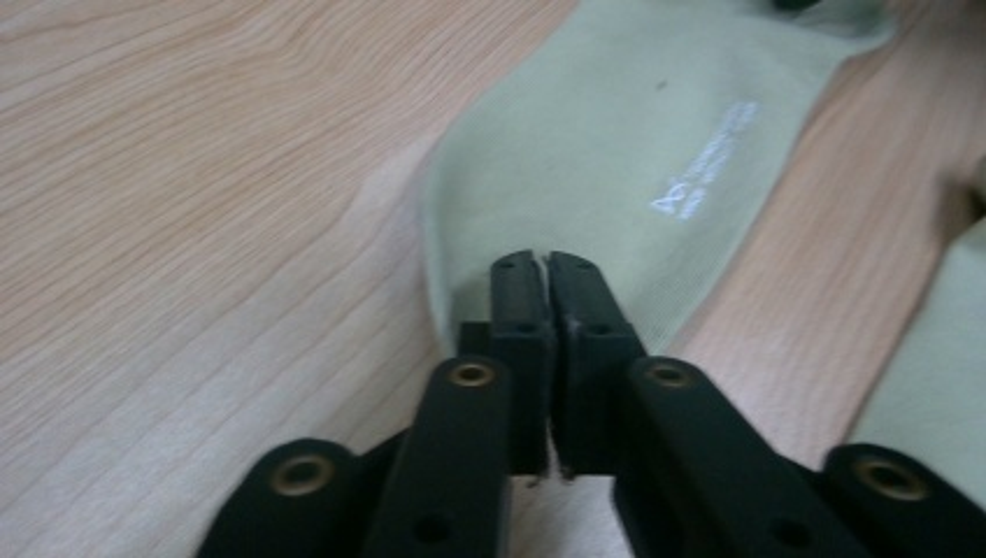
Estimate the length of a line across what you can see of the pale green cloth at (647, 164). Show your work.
Physical size ≈ 7.6 cm
Edge pixels: (515, 73), (744, 232)
Apparent size = √((744 - 515)² + (232 - 73)²) = 279 px
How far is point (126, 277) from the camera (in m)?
0.11
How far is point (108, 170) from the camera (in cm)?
11.9
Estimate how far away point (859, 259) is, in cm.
13.3
